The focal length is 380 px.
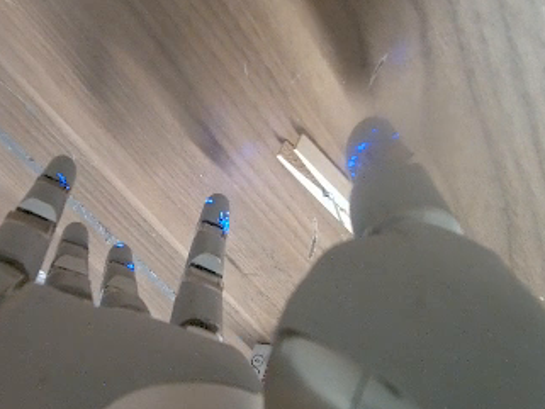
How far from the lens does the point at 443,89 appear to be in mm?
150

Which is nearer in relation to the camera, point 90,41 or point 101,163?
point 90,41

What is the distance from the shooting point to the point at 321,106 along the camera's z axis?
0.554 feet

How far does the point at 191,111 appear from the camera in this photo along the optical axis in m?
0.193

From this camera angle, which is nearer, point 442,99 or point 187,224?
point 442,99

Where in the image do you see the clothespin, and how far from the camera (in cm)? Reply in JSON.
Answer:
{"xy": [316, 182], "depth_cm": 19.9}

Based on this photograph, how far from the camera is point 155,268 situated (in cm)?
34.2

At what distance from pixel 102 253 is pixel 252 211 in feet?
0.711

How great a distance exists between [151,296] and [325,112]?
301mm

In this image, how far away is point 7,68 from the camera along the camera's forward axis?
217mm

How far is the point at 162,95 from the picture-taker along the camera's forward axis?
7.56 inches

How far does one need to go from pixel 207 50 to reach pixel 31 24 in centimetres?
10.6

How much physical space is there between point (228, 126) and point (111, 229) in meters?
0.186

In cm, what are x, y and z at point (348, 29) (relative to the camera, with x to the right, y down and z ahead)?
(2.5, -5.7, 14.4)

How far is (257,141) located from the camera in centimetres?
19.3

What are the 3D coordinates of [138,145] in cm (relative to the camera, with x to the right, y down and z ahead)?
(-8.4, -3.4, 22.6)

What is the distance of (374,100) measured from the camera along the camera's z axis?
0.527ft

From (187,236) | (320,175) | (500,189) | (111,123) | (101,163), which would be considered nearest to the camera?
(500,189)
